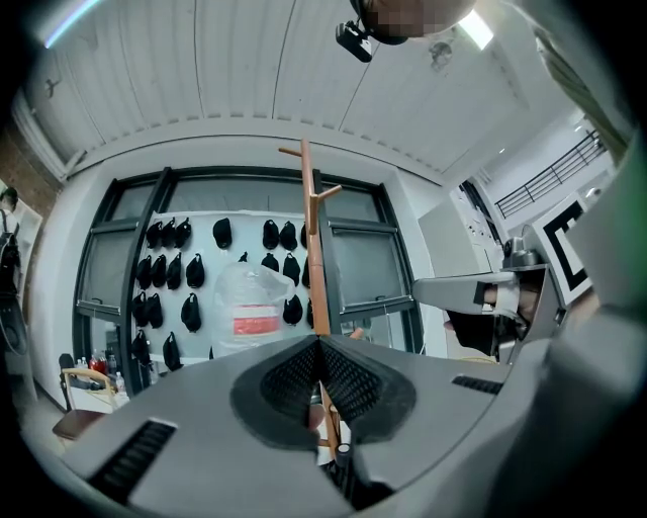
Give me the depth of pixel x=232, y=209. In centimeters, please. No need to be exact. 127 centimeters.
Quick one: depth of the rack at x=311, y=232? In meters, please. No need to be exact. 0.35 meters.
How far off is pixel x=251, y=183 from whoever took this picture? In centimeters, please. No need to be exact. 142 centimeters.
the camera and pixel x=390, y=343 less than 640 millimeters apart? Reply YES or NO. NO.
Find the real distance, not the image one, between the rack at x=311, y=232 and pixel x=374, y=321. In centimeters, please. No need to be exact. 127 centimeters.
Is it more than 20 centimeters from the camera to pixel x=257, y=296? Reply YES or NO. YES.
